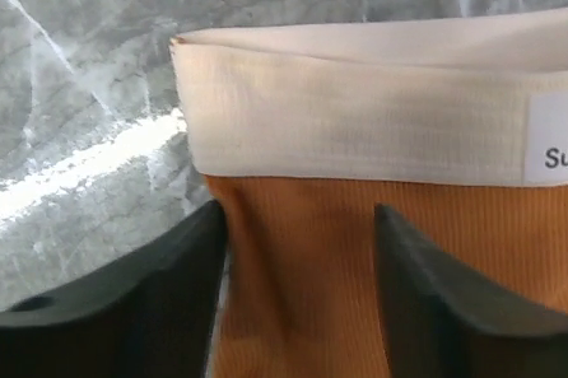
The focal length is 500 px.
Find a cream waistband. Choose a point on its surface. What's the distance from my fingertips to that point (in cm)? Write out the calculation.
Where the fingertips would meet: at (299, 212), depth ≈ 14.9 cm
Cream waistband: at (566, 96), depth ≈ 13.7 cm
Ahead = object depth − fingertip depth = 13.7 − 14.9 = -1.2 cm
Right of the fingertips ≈ 7.4 cm
Down from the fingertips ≈ -3.4 cm
Total distance = √(ahead² + right² + down²) = √((-1.2)² + 7.4² + (-3.4)²) = 8.2 cm
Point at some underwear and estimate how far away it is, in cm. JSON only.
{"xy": [552, 144], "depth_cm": 14.2}
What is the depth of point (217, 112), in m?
0.145
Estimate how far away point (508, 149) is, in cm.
14.4
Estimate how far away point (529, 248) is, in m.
0.153
